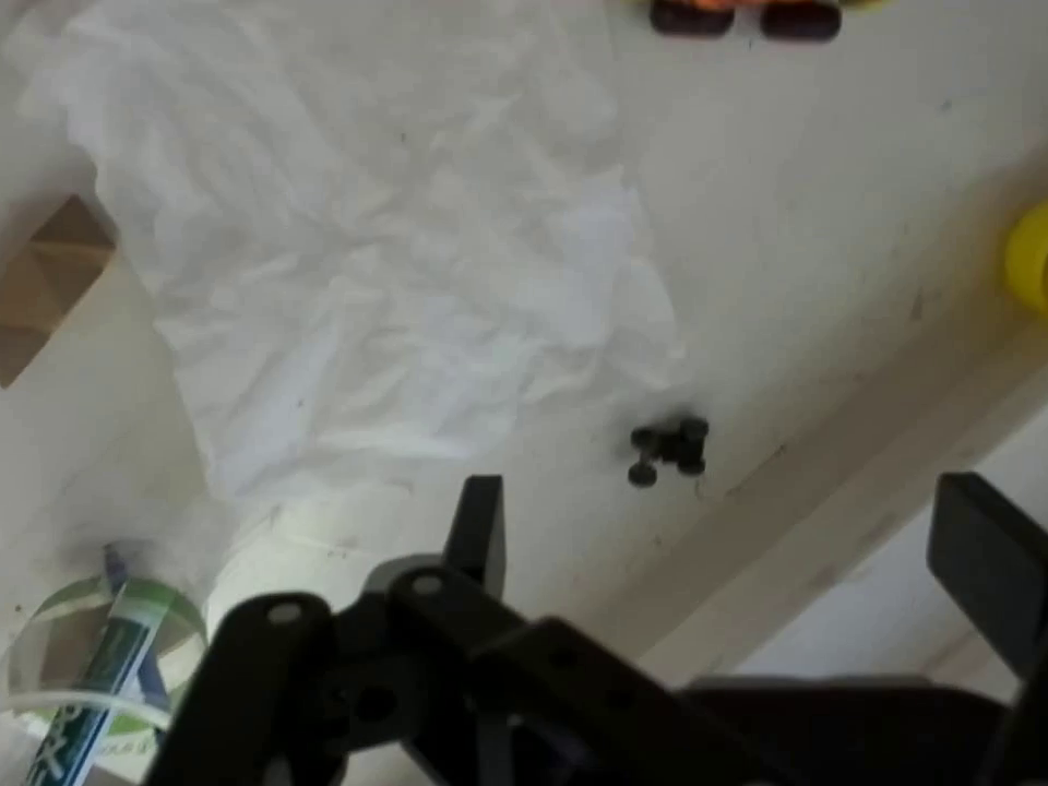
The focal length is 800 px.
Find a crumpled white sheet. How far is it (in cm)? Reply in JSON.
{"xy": [393, 251], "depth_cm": 30.8}
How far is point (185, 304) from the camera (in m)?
0.294
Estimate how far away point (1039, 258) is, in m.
0.365
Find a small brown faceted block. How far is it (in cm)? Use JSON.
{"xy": [44, 290], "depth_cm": 26.6}
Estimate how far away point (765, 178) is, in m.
0.338
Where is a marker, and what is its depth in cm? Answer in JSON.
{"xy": [105, 666], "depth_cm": 30.8}
